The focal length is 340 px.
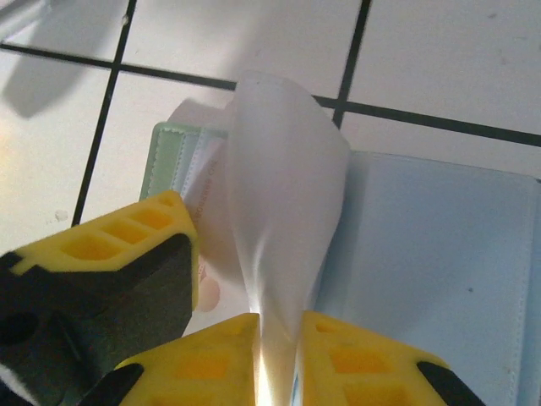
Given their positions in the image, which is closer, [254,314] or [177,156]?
[254,314]

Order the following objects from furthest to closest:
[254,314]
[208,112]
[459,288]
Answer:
[208,112] → [459,288] → [254,314]

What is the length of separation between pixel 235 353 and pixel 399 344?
0.034 m

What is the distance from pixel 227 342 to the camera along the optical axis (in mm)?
72

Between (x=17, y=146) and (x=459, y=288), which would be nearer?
(x=459, y=288)

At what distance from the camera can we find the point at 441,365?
61mm

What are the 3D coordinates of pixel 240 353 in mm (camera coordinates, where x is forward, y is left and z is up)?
(68, 6, -30)

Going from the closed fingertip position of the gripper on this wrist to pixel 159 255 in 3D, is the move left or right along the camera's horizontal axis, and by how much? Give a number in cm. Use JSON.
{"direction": "left", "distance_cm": 2.9}

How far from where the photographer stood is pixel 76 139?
5.84 inches

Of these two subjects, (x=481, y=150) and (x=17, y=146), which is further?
(x=17, y=146)

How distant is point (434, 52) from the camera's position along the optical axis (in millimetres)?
120

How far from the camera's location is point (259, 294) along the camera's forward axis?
0.316 ft

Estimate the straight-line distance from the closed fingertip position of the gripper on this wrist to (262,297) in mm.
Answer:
10

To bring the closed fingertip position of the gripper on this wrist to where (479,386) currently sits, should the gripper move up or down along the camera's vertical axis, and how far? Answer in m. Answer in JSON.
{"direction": "down", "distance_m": 0.023}

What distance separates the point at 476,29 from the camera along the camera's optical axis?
117mm

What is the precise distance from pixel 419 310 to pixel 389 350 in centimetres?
5.0

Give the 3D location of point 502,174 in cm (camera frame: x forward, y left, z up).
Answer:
(10.8, -7.6, 1.0)

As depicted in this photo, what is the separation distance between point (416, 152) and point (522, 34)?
5.3cm

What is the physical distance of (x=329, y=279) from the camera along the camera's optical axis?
0.118 m

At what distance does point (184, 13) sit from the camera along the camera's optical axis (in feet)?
0.463

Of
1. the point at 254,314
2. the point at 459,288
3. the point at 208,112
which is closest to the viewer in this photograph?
the point at 254,314

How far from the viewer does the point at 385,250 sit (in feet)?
0.373

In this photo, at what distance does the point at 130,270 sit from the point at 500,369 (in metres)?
0.114

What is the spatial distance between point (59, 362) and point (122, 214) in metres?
0.042

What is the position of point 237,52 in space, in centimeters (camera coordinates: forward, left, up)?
(13.5, 1.3, 6.2)

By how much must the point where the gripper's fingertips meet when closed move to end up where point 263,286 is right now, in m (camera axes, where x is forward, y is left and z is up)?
(0.003, 0.004, 0.011)

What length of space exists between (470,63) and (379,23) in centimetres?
3.6
